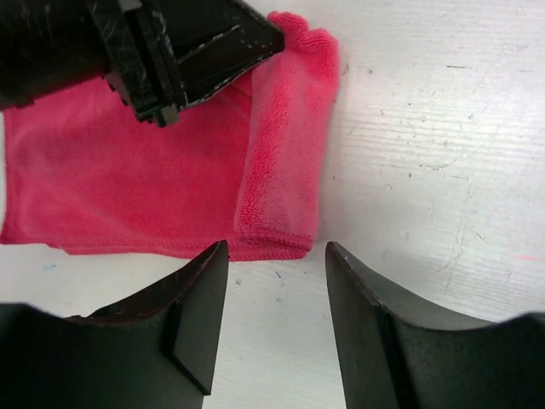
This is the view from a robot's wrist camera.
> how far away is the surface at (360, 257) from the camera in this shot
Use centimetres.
21.7 centimeters
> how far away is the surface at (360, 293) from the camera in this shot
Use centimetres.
9.1 centimeters
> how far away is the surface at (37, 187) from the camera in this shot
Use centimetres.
26.2 centimeters
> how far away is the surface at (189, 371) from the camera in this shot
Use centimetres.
8.8 centimeters
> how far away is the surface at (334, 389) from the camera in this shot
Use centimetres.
23.0 centimeters
